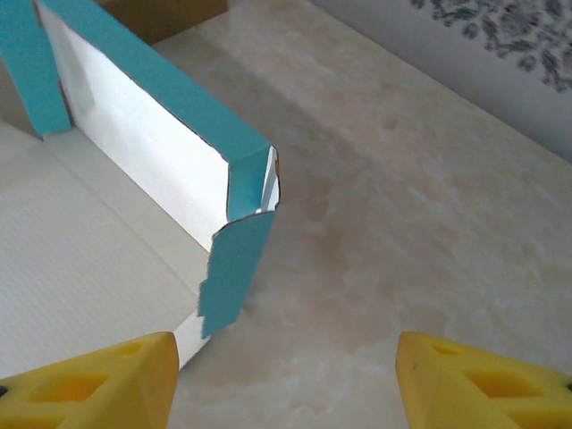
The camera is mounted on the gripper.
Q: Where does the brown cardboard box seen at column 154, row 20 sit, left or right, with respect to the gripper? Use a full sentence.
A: To line up with the brown cardboard box, the gripper must shift left.
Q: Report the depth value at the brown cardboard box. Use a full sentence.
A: The range from the camera to the brown cardboard box is 12.7 inches.
